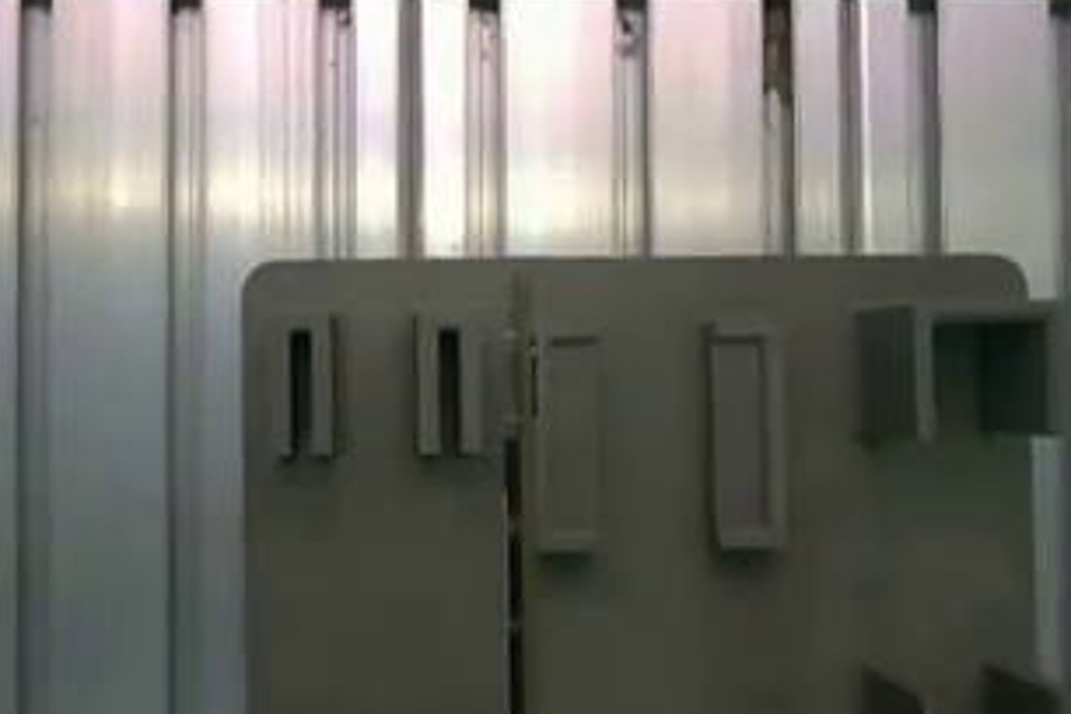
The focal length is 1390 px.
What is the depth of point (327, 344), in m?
0.340
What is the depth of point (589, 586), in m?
0.357
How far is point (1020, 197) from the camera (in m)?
0.375
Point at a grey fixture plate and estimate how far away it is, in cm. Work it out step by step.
Location: (796, 687)
Edges: (250, 628), (1034, 620)
Apparent size = sqrt((1034 - 250)**2 + (628 - 620)**2) = 784 px
Actual size ~ 20.4 cm
Depth = focal length * actual size / apparent size = 1390 * 20.4 / 784 = 36.2 cm
